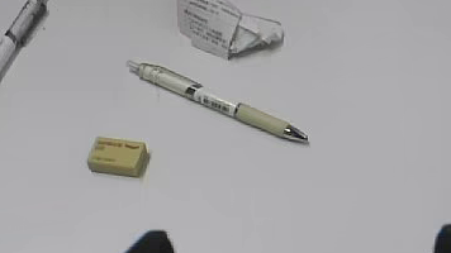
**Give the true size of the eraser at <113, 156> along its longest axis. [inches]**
1.4 in

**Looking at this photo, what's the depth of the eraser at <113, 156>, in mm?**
397 mm

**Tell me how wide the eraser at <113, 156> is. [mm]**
22 mm

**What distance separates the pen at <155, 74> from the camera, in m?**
0.447 m

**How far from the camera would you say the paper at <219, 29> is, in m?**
0.461 m

